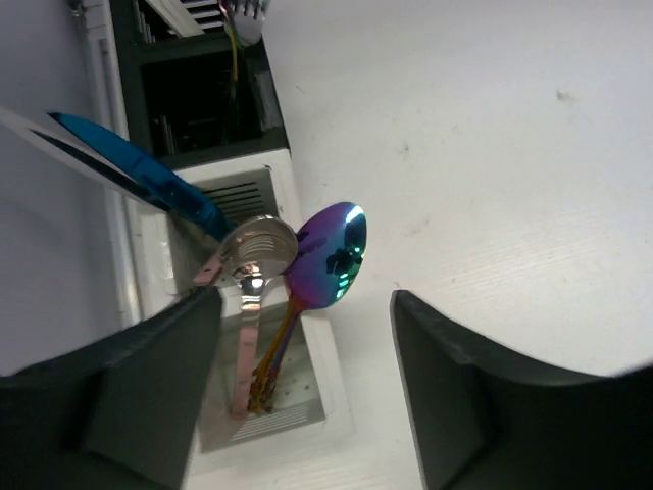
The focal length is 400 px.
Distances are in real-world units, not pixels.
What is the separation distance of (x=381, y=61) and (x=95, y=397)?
1.496 feet

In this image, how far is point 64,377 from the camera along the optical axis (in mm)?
66

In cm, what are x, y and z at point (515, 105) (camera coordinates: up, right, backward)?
(16.0, 21.3, -43.5)

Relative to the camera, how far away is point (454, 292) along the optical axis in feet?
1.27

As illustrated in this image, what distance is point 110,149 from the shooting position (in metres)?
0.23

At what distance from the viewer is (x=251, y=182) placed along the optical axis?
0.928 ft

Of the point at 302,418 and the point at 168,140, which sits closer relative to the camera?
the point at 302,418

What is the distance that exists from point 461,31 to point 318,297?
0.40m

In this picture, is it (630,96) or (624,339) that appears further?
(630,96)

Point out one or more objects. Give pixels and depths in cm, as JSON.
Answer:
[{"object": "silver spoon", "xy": [260, 248], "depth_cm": 22.2}, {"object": "rainbow-tinted spoon", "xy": [329, 255], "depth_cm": 22.1}, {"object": "white container", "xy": [306, 337], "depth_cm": 24.3}]

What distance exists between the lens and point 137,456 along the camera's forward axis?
3.21 inches

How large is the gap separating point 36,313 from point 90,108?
26.9cm

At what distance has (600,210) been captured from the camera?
16.19 inches

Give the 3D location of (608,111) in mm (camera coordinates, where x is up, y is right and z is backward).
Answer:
(155, 318, -438)

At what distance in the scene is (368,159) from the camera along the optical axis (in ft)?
1.36

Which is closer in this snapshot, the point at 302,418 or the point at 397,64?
the point at 302,418

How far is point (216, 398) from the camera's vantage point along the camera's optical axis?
299mm

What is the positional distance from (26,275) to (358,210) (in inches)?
9.56
